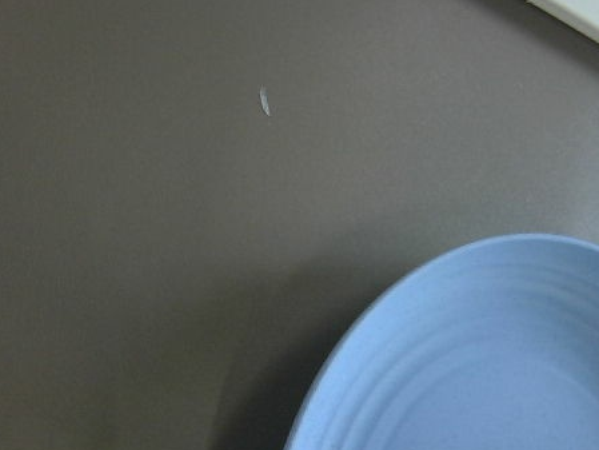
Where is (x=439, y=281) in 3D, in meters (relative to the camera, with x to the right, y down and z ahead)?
(0.050, 0.020, 0.219)

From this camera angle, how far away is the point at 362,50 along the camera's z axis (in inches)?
10.18

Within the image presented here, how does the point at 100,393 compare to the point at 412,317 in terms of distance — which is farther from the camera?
the point at 412,317

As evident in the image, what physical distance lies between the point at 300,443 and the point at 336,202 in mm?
92

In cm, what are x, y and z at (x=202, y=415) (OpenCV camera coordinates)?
(-3.2, 6.3, 20.6)

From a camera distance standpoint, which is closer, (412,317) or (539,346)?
(412,317)

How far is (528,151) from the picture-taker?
28.1 cm

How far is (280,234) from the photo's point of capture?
0.750 ft

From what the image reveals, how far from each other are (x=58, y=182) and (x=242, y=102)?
0.237 feet

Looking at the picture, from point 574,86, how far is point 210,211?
194 millimetres

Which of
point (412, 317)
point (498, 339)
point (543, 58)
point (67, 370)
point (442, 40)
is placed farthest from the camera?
point (543, 58)

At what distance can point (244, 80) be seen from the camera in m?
0.236

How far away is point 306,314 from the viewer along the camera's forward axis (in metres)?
0.226

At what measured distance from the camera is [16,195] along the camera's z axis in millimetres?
199

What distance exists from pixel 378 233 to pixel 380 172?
0.082 ft

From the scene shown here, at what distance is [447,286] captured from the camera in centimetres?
22.3

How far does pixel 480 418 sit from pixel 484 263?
62 millimetres

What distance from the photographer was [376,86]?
0.257 m

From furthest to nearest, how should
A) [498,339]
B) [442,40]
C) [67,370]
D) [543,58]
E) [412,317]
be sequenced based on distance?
[543,58], [442,40], [498,339], [412,317], [67,370]

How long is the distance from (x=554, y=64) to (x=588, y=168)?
5.3 centimetres

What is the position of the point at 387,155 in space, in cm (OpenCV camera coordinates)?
(3.6, -2.8, 25.3)

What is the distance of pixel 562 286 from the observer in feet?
0.814

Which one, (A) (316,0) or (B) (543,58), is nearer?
(A) (316,0)
